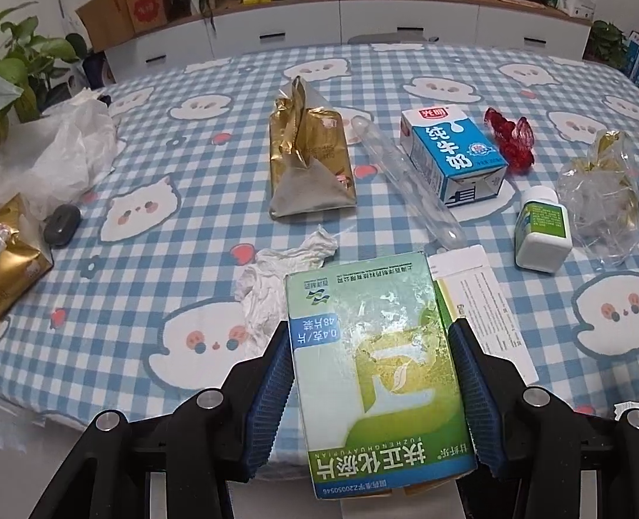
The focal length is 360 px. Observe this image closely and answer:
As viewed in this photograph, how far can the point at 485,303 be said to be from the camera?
0.228m

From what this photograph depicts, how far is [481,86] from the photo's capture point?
0.436 metres

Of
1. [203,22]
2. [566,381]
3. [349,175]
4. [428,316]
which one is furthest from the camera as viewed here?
[203,22]

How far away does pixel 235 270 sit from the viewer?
0.300 metres

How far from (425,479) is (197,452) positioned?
0.199ft

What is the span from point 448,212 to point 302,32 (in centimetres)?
133.7

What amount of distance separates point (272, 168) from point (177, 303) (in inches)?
6.45

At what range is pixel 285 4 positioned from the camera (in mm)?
1172

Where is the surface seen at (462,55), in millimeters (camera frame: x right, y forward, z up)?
(229, 501, 343)

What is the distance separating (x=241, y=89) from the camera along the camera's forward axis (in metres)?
0.488

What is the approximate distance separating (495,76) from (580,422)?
1.803ft

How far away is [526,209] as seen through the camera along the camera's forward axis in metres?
0.255

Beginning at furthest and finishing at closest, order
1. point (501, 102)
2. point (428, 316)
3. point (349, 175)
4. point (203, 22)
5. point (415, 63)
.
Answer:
point (203, 22)
point (415, 63)
point (501, 102)
point (349, 175)
point (428, 316)

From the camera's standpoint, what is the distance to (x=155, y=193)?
373mm

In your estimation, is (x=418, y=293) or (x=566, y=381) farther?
(x=566, y=381)

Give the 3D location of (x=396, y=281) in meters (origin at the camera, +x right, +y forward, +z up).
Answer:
(0.024, 0.112, -0.007)

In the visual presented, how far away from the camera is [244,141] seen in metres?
0.406

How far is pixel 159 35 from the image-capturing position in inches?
49.80

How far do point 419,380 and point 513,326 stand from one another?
15.7cm

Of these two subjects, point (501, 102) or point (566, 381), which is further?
point (501, 102)

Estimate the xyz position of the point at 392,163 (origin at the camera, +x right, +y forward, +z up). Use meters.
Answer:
(0.067, 0.325, 0.090)

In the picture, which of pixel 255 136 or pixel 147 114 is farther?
pixel 147 114

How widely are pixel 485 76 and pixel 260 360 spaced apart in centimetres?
53.8
